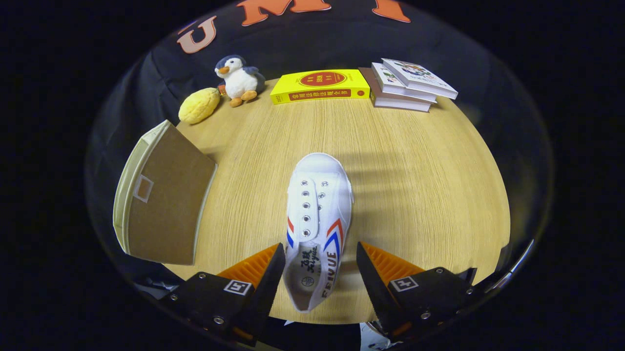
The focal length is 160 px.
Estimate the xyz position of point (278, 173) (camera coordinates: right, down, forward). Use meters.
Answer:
(-0.071, -0.018, 0.281)

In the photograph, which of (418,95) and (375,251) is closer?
(375,251)

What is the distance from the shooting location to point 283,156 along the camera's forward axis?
0.978ft

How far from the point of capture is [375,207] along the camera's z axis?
22.8 centimetres

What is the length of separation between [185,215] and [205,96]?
0.482 metres

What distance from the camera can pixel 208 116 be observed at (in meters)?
0.453

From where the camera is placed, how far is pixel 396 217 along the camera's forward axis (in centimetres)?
21.5

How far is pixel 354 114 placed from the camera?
332 millimetres

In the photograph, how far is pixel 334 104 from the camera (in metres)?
0.360

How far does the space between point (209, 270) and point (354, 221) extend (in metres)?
0.291

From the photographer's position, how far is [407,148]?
0.271 meters

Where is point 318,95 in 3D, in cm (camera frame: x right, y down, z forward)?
(0.2, -26.1, 36.3)

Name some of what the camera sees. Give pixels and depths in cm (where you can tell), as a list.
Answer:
- storage box (160, 200)
- wooden worktop (414, 185): 23.4 cm
- white canvas shoe (318, 219)
- penguin toy (239, 78): 36.1 cm
- yellow plush (199, 105): 38.1 cm
- yellow book (319, 86): 35.0 cm

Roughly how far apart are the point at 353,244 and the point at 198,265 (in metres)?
0.304

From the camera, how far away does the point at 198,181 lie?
0.258 metres

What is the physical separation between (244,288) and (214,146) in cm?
41.4

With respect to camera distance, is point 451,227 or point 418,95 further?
point 418,95

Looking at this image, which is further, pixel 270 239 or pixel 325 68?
pixel 325 68
